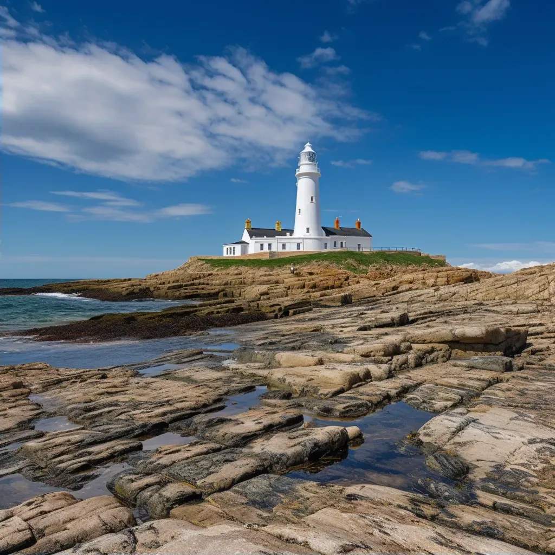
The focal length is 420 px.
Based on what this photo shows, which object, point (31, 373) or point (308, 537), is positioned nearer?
point (308, 537)

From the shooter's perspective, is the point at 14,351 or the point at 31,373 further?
the point at 14,351

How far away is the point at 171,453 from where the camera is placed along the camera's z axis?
7.90 meters

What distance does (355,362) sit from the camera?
46.5 feet

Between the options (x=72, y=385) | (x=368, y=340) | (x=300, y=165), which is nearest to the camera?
(x=72, y=385)

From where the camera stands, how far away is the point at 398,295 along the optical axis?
1287 inches

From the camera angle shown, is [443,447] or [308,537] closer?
[308,537]

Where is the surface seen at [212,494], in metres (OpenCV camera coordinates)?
(-1.00, 3.36, 6.50)

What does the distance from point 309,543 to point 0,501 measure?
5298 millimetres

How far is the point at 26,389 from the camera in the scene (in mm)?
13086

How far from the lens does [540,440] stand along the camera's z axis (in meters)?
8.28

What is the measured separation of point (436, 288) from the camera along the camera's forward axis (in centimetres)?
3166

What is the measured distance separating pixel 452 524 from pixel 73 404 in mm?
9898

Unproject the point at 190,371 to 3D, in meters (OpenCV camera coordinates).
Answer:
(-3.06, 3.31, 14.73)

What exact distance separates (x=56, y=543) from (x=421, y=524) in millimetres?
4543

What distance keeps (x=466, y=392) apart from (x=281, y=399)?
5.11m

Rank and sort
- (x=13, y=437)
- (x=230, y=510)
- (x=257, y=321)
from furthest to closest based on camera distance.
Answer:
1. (x=257, y=321)
2. (x=13, y=437)
3. (x=230, y=510)

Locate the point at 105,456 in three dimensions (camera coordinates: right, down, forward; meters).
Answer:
(-3.30, 3.44, 8.06)

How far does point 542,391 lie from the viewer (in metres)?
11.6

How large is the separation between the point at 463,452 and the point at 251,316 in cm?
2397

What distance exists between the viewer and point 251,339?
21625 mm

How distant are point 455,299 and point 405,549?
2638 centimetres

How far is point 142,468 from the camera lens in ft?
24.6
